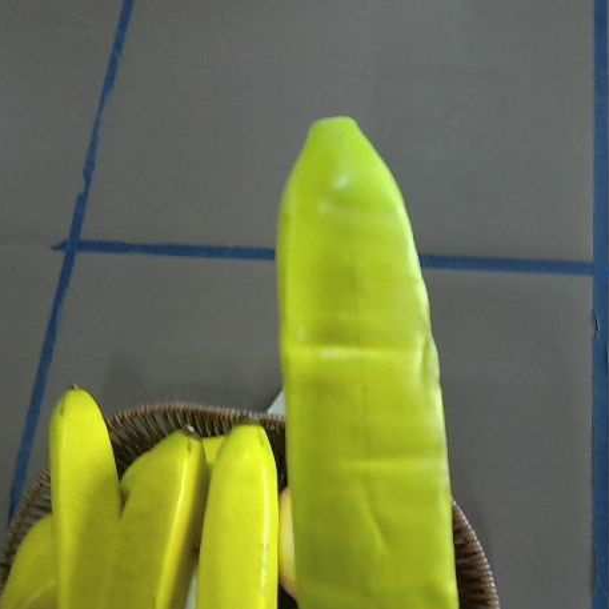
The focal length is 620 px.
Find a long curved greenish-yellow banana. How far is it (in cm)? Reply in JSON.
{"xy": [239, 549], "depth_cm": 31.0}
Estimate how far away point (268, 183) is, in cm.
48.7
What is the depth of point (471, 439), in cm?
41.0
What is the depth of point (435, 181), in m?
0.463
